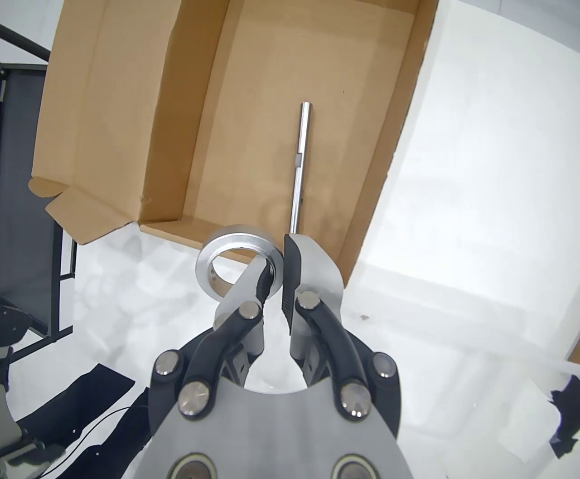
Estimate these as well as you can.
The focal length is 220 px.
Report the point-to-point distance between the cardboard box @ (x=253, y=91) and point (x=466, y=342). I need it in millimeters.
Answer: ~394 millimeters
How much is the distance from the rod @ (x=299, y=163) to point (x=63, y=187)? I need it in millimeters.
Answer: ~342 millimeters
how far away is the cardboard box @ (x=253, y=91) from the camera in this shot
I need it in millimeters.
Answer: ~251 millimeters
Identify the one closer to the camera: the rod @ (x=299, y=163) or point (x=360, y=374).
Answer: point (x=360, y=374)
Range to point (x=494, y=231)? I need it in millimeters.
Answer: ~232 millimeters
